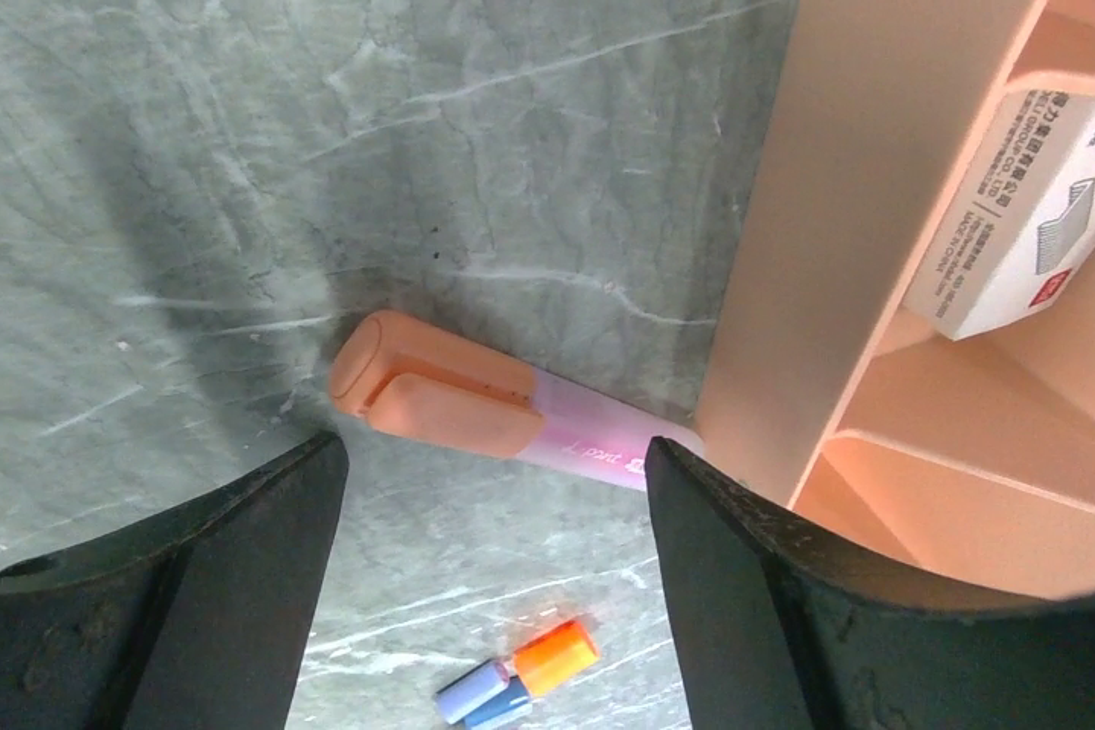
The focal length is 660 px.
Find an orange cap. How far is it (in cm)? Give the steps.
Location: (558, 654)
Edge pixels: (521, 677), (589, 637)
Apparent size = sqrt((589 - 521)^2 + (677 - 637)^2) = 79 px
Actual size: about 3.3 cm
Depth = focal length * actual size / apparent size = 660 * 3.3 / 79 = 27.6 cm
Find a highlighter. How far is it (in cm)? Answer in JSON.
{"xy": [432, 387], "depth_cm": 12.6}
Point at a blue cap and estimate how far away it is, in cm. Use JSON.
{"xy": [481, 683], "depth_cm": 27.0}
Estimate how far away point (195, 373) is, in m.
0.123
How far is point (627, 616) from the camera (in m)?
0.298
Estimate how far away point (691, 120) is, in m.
0.127
